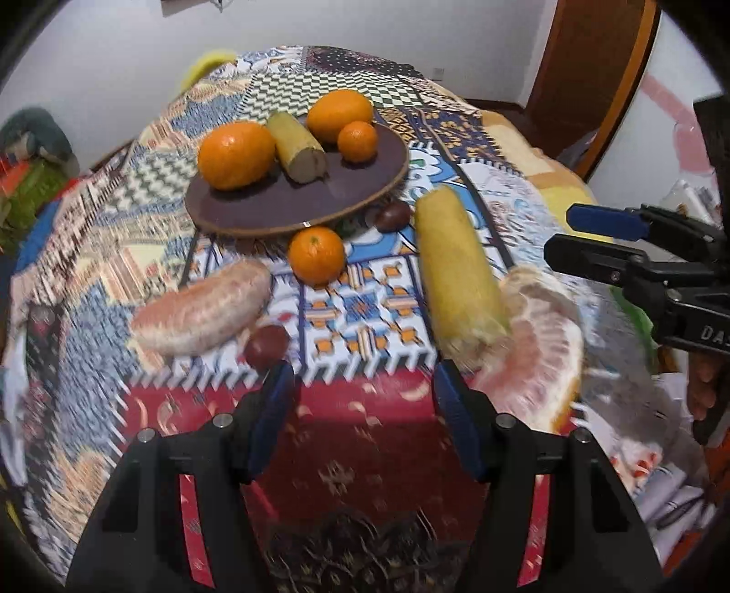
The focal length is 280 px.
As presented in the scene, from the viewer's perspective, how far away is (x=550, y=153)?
138.7cm

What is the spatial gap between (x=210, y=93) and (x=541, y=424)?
59.9 cm

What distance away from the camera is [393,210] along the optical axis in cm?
18.3

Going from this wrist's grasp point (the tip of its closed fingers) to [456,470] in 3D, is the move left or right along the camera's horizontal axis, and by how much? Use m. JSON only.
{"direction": "right", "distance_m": 0.040}

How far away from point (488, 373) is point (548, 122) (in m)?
2.223

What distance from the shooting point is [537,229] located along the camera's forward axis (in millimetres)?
191

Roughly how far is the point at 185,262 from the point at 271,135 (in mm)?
124

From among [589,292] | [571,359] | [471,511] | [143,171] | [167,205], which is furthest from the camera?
[143,171]

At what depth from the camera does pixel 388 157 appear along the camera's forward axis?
8.60 inches

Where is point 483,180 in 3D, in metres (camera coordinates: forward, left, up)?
(0.215, -0.102, 0.098)

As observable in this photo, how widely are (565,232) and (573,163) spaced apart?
5.318 feet

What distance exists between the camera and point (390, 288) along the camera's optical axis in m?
0.162

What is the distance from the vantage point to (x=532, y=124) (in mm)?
1588

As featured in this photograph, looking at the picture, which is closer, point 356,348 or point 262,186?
point 356,348

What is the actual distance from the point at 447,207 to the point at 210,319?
0.147 metres

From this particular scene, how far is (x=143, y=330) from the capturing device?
12.8cm

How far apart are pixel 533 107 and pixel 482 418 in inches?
94.13

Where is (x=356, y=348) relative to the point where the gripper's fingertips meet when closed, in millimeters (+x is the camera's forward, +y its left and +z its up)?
(11, 5, 7)

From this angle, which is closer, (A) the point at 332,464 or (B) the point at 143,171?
(A) the point at 332,464

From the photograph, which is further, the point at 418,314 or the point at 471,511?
the point at 418,314

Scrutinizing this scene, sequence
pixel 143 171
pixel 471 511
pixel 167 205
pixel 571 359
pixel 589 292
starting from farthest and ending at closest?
1. pixel 143 171
2. pixel 167 205
3. pixel 589 292
4. pixel 571 359
5. pixel 471 511

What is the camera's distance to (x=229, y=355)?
138 mm

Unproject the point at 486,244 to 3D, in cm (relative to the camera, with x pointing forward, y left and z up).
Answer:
(18.0, -8.3, 3.4)

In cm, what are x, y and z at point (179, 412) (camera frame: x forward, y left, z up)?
(11.5, 9.9, -6.3)

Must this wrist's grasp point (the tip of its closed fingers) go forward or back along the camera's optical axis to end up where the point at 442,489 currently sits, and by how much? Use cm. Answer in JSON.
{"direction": "back", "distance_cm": 3.4}

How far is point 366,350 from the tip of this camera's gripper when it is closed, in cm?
1.2

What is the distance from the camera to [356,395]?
0.126 meters
